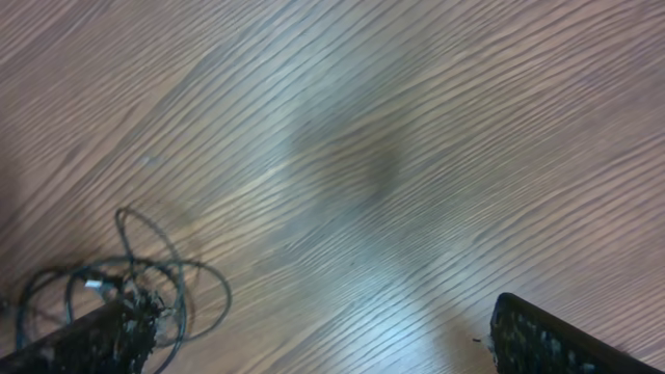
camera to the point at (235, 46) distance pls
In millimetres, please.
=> 305 mm
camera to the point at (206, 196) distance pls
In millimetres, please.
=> 333 mm
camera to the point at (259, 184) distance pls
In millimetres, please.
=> 331 mm
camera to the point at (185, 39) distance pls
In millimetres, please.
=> 304 mm
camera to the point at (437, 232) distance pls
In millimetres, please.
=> 339 mm
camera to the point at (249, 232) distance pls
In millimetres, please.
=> 341 mm
